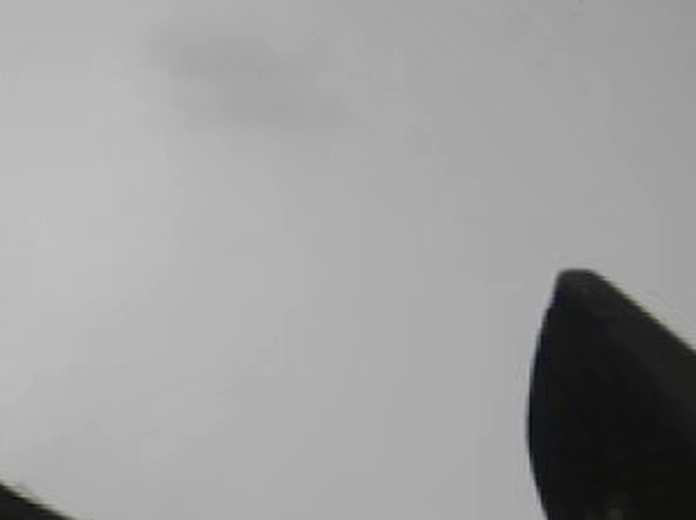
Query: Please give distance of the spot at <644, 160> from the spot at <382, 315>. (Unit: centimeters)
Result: 9
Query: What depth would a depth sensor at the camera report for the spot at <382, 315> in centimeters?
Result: 32
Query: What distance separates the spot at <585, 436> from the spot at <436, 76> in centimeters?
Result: 24
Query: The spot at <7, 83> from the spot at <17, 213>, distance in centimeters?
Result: 4
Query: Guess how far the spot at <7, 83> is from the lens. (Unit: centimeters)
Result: 33
